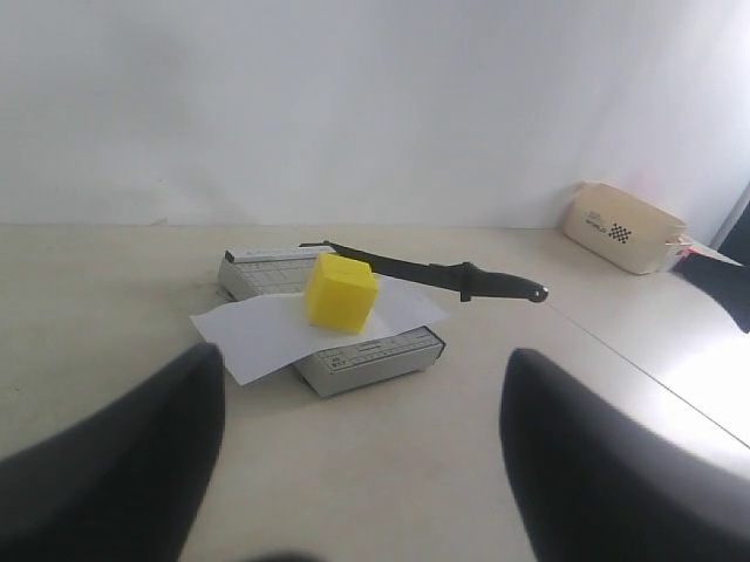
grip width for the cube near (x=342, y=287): 2.9 inches
